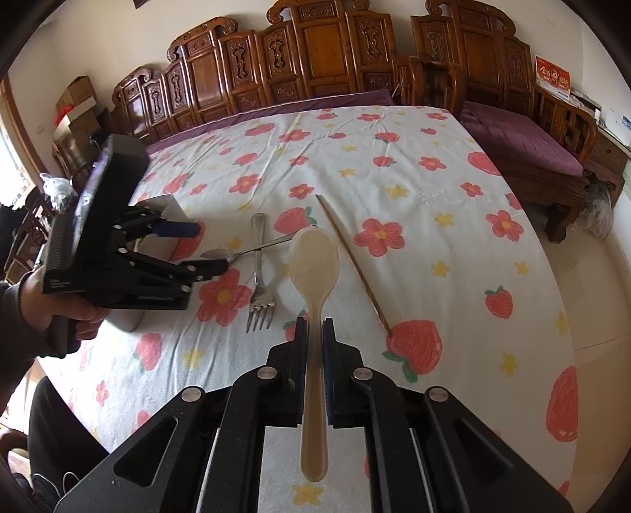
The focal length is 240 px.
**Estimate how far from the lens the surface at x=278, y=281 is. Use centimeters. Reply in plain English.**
In camera coordinates, the surface at x=278, y=281 has a depth of 24.4 cm.

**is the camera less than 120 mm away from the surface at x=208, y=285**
No.

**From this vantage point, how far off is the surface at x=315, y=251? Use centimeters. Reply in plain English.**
Along the camera's viewing axis, the surface at x=315, y=251 is 14.5 cm out.

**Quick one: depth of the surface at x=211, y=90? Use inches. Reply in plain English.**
From where the picture was taken, the surface at x=211, y=90 is about 41.1 in away.

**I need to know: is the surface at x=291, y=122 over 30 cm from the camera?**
Yes.

